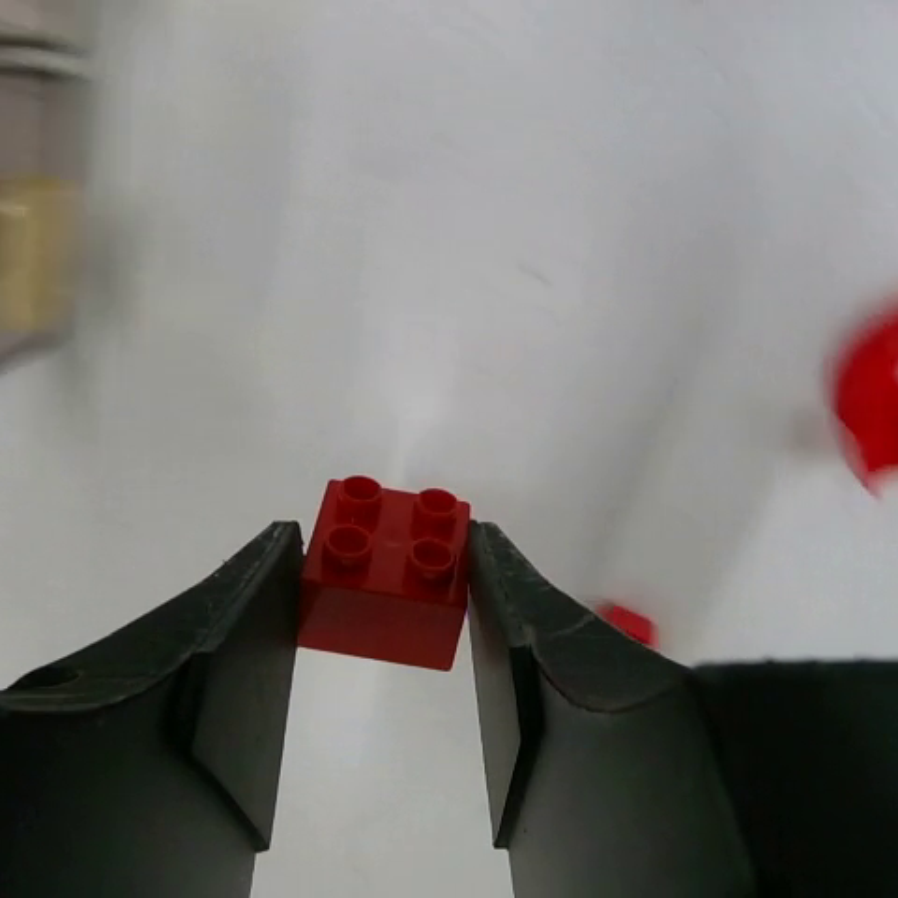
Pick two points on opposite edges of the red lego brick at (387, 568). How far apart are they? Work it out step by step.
Actual span ≈ 3.3 cm
Edge pixels: (373, 657), (401, 491)
Apparent span = √((401 − 373)² + (657 − 491)²) = 168 px
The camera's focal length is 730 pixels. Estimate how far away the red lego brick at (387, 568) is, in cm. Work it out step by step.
Depth = focal length × actual span / apparent span = 730 × 3.3 / 168 = 14.3 cm
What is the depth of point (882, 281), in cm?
18.0
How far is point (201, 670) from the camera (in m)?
0.077
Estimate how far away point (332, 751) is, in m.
0.288
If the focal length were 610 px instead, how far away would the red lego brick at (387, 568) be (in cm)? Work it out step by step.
Depth = focal length × actual span / apparent span = 610 × 3.3 / 168 = 12.0 cm
